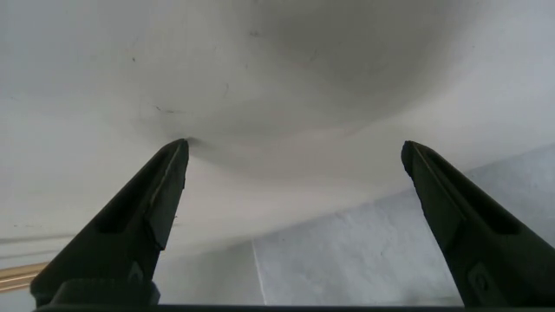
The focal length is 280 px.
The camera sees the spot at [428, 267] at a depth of 23.2 inches.
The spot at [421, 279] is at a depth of 23.6 inches.
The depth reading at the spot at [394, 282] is 24.8 inches.
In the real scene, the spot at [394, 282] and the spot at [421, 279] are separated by 2.3 inches, point to point.
